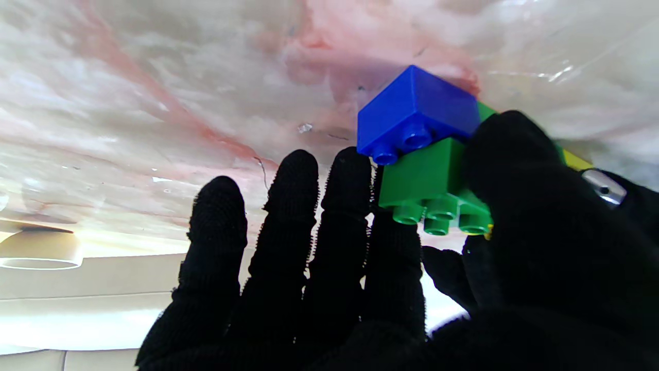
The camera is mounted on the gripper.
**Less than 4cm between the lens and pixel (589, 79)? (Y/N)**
N

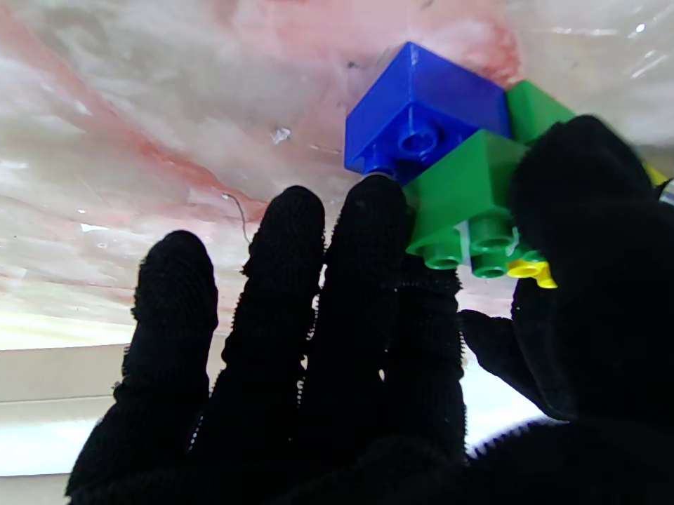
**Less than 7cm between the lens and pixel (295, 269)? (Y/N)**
N

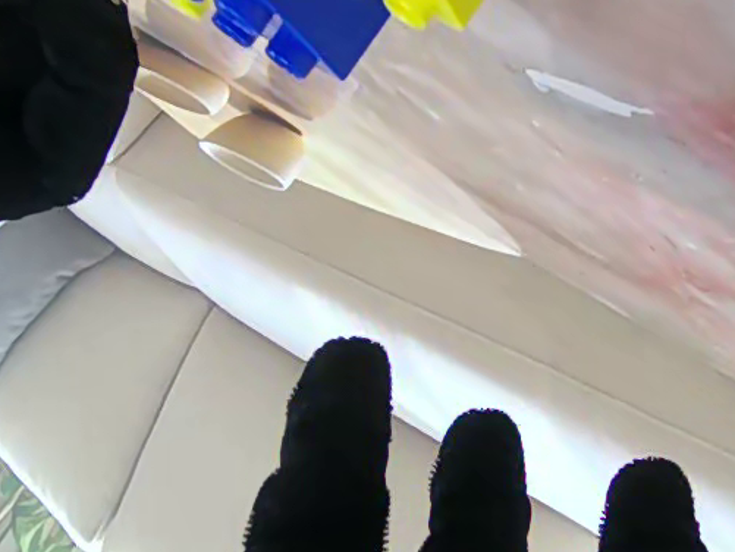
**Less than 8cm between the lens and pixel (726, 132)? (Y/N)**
N

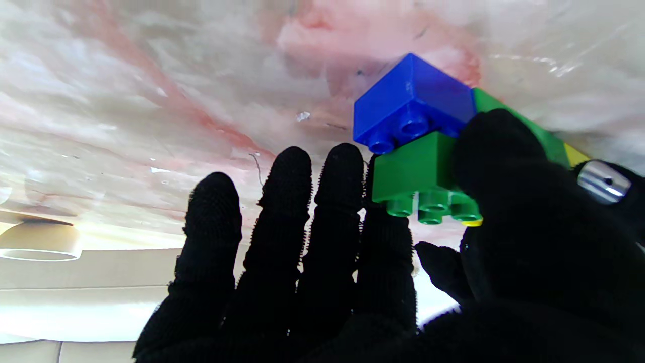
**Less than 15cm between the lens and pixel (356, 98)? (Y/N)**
Y

